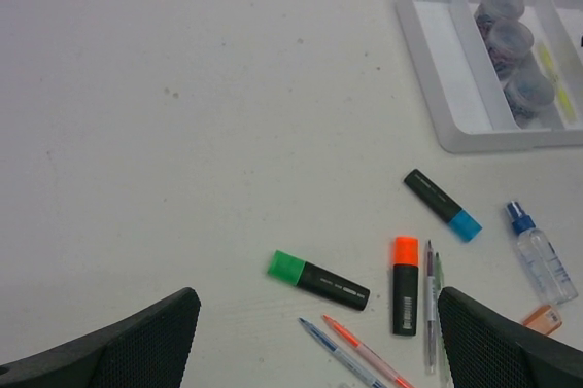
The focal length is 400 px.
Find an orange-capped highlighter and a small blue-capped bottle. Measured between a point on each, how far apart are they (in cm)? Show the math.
Orange-capped highlighter: at (406, 246), depth ≈ 43.0 cm
Small blue-capped bottle: at (546, 270), depth ≈ 44.8 cm
Gap in the image plane ≈ 16.3 cm
Depth gap = 44.8 − 43.0 = 1.8 cm
Distance = √(gap in the image plane² + depth gap²) = √(16.3² + 1.8²) = 16.4 cm
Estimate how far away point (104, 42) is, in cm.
45.8
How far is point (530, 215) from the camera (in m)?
0.500
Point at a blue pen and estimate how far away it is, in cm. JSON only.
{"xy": [367, 378], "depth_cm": 38.3}
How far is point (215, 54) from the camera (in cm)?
48.5
